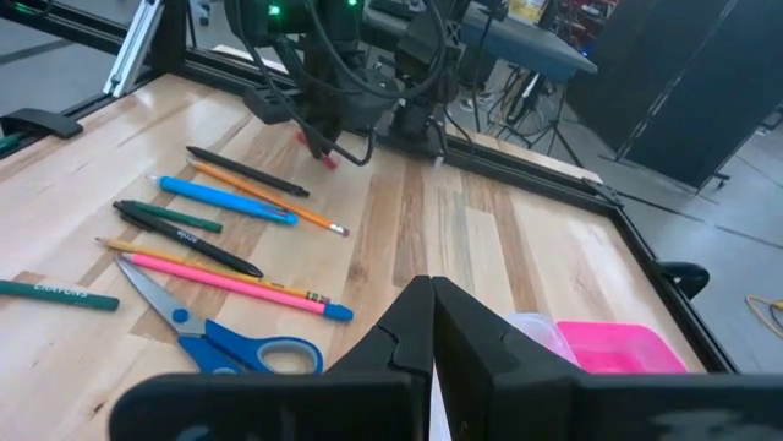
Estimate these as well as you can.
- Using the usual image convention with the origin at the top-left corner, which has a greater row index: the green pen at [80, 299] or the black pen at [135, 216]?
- The green pen
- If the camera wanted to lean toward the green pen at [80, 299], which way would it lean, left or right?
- Left
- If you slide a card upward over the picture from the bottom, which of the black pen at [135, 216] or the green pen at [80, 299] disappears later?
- The black pen
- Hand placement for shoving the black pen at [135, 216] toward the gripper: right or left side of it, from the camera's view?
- Left
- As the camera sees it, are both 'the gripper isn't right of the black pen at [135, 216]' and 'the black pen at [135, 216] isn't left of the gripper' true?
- No
